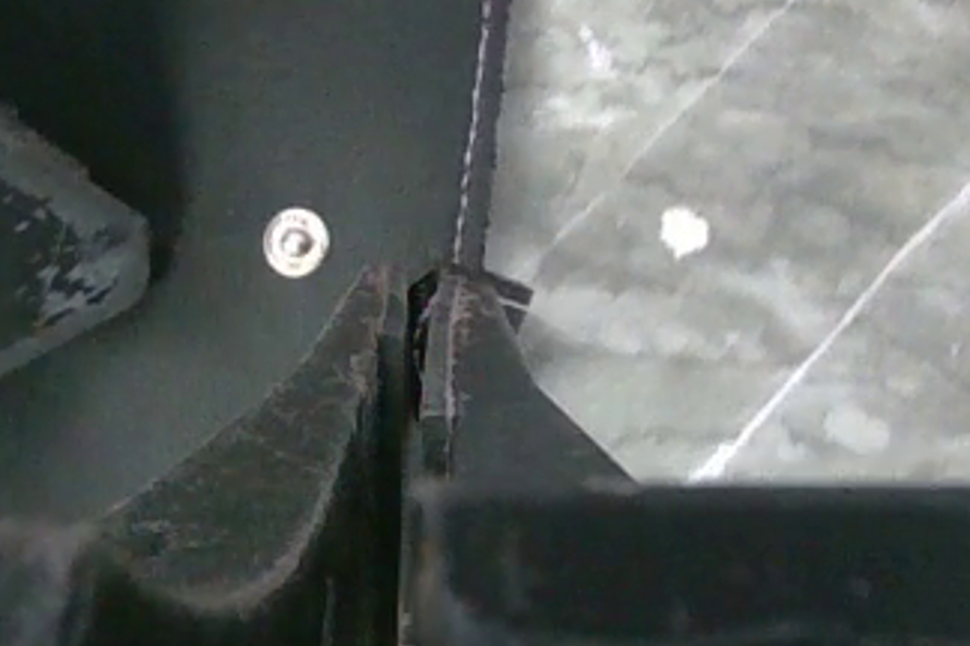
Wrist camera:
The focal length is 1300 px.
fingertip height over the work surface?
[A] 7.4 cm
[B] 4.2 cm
B
